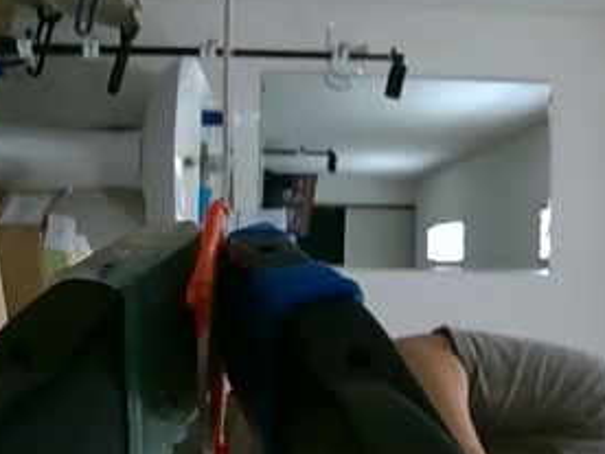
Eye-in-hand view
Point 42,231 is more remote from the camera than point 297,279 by 6.3 feet.
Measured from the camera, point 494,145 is 9.6 feet away.
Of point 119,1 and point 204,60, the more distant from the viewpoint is point 204,60.
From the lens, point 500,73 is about 8.9 feet away.
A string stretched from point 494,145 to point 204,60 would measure 3.4 feet.
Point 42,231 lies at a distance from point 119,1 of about 2.0 feet.
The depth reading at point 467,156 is 9.6 feet.
